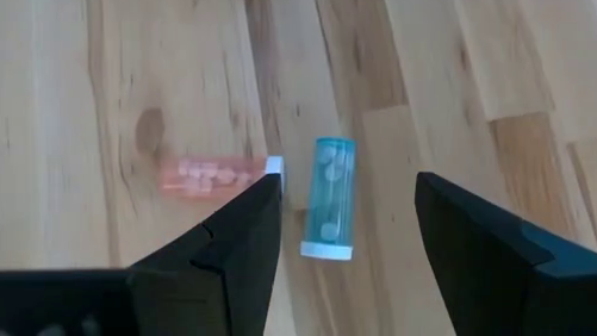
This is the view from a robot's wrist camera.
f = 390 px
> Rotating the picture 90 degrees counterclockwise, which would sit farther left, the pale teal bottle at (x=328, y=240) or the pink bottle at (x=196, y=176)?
The pink bottle
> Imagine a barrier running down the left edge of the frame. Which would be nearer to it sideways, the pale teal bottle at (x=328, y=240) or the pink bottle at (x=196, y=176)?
The pink bottle
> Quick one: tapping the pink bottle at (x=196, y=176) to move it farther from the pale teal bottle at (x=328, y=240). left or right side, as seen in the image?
Right
